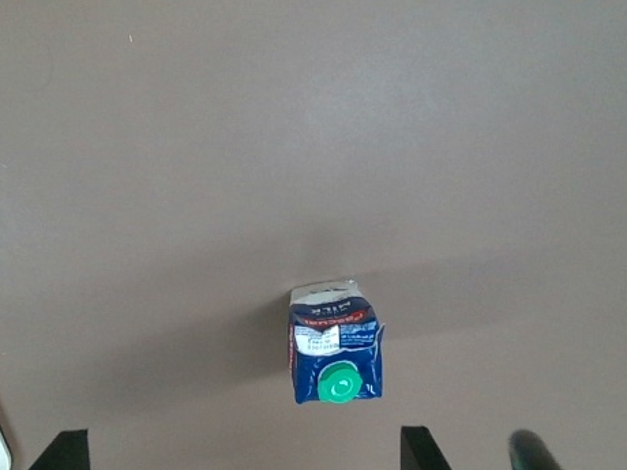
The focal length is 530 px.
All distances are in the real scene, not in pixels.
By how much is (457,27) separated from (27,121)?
0.478 metres

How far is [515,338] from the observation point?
612 mm

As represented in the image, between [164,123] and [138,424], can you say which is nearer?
[164,123]

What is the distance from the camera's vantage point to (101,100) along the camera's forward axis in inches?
22.39

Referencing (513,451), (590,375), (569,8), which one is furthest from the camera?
(590,375)

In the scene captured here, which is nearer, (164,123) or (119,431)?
(164,123)

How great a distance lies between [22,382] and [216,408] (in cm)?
23.8

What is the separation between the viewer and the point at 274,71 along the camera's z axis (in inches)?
22.35

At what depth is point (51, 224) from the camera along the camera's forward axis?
1.923ft

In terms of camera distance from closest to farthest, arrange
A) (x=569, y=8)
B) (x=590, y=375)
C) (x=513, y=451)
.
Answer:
1. (x=513, y=451)
2. (x=569, y=8)
3. (x=590, y=375)

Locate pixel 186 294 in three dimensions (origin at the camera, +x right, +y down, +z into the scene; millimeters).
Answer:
(-147, 69, 600)

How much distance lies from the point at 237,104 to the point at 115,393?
36.9 cm

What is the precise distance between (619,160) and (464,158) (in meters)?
0.166

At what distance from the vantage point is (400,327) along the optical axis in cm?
60.9

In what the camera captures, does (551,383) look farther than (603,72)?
Yes

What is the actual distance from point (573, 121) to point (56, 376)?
2.148 feet

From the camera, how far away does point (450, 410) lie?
0.623 m

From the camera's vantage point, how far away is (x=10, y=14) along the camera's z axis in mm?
554

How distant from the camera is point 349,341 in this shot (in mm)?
402

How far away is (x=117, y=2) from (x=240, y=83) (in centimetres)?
15.8

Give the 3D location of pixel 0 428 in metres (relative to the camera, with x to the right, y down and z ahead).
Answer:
(-0.386, 0.239, 0.619)

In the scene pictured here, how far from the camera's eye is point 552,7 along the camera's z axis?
56.4cm

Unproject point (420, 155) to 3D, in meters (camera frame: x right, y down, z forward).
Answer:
(0.115, -0.086, 0.583)
